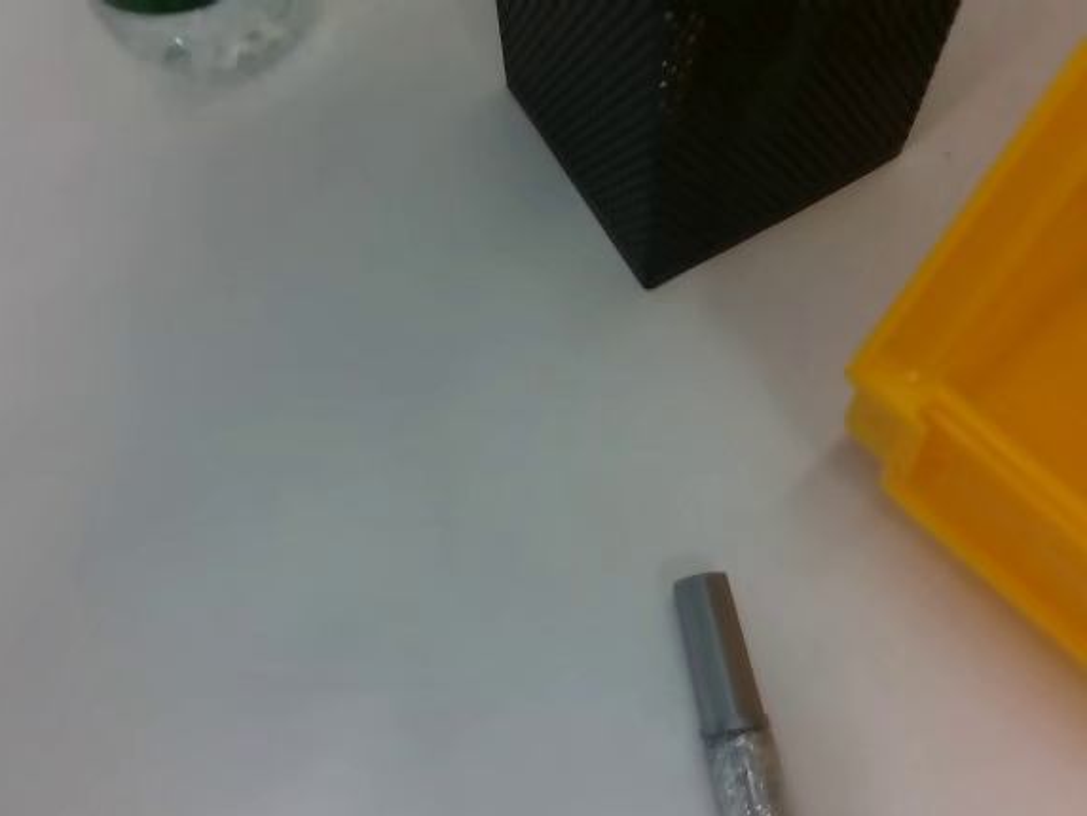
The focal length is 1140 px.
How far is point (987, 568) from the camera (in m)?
0.216
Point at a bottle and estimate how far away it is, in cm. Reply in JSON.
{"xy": [207, 38], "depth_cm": 28.9}
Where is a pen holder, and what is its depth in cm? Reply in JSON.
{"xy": [700, 118], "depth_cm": 21.7}
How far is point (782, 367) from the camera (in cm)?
26.4
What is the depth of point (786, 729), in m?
0.237
